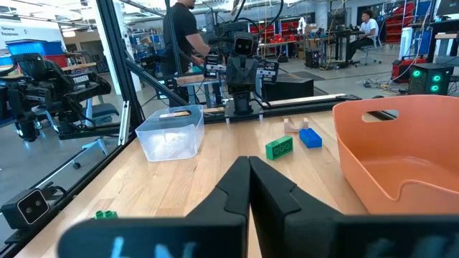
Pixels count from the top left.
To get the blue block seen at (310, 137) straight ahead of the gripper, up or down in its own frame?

In the gripper frame, pointing straight at the blue block seen at (310, 137) requires the gripper to move down.

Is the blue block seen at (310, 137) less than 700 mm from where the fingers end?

yes

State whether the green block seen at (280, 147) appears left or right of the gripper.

From what I can see, right.

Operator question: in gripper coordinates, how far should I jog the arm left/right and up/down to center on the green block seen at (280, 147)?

It's 9.6 cm to the right and 15.4 cm down in the gripper's frame.

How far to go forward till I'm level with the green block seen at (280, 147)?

Approximately 34.6 cm.

